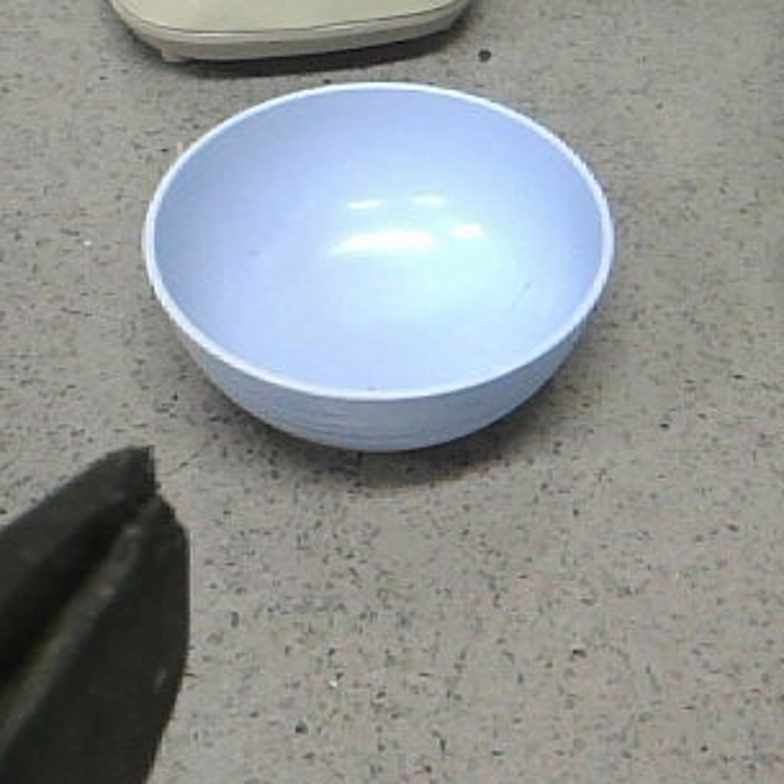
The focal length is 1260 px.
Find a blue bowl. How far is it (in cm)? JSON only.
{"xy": [381, 258], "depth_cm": 41.0}
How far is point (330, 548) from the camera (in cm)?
34.4
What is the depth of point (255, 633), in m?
0.324
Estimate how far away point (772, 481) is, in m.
0.370
